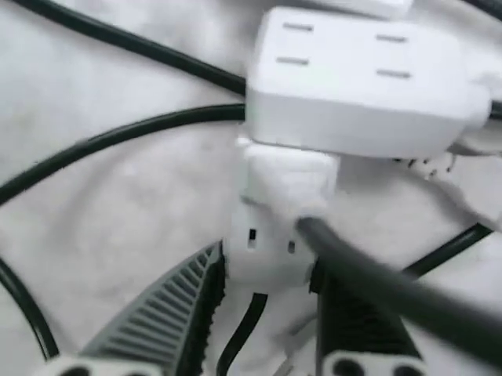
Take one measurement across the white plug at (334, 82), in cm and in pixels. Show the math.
Physical span ≈ 4.7 cm
Endpoints: (249, 72), (490, 103)
Span in the image = √((490 − 249)² + (103 − 72)²) = 243 px
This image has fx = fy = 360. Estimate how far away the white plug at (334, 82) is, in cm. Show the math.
Distance from the camera = focal length × physical span ÷ span in the image = 360 × 4.7 ÷ 243 = 7.0 cm
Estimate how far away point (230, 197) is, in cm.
11.0
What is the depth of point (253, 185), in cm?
8.7
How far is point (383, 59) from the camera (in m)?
0.069
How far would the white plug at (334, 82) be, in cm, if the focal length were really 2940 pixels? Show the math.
Distance from the camera = focal length × physical span ÷ span in the image = 2940 × 4.7 ÷ 243 = 56.9 cm
